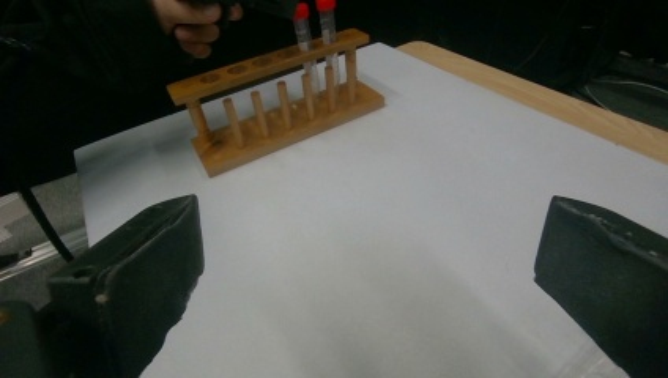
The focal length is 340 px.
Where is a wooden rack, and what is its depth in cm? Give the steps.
Pixel: (229, 145)
Opposite edges: (196, 128), (355, 75)
Span in pixels = √((355 - 196)² + (128 - 75)²) = 168 px
Physical span ≈ 20.2 cm
Distance from the camera = focal length · physical span / span in pixels = 340 · 20.2 / 168 = 40.9 cm
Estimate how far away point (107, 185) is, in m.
0.380
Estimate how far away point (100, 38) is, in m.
0.337
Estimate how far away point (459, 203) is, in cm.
32.0
